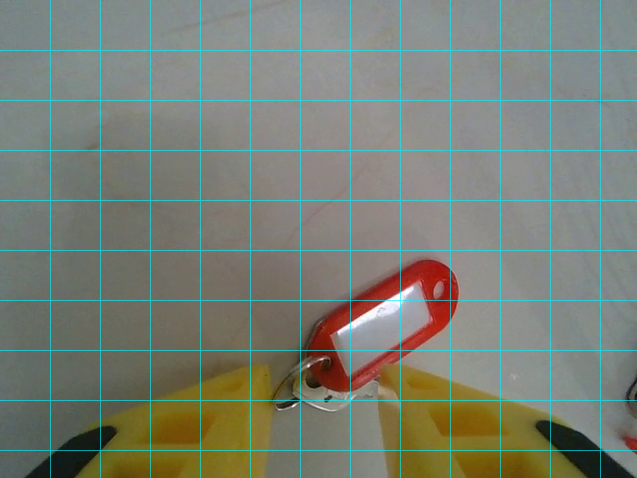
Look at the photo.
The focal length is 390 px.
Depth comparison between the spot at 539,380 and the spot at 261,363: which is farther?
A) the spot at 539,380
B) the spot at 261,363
A) the spot at 539,380
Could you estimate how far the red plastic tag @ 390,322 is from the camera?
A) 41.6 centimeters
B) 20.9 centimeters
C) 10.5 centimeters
C) 10.5 centimeters
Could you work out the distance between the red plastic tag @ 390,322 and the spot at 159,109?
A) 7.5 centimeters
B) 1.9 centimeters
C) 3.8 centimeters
A) 7.5 centimeters
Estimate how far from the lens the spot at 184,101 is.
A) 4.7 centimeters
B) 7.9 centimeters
B) 7.9 centimeters
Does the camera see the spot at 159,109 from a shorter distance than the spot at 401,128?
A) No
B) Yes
B) Yes
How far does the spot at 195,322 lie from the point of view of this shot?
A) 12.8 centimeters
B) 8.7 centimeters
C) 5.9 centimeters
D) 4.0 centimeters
B) 8.7 centimeters
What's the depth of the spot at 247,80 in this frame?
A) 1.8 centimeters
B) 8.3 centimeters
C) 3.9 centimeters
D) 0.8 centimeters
B) 8.3 centimeters
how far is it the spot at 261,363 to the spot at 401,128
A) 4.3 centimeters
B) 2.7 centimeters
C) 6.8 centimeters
C) 6.8 centimeters
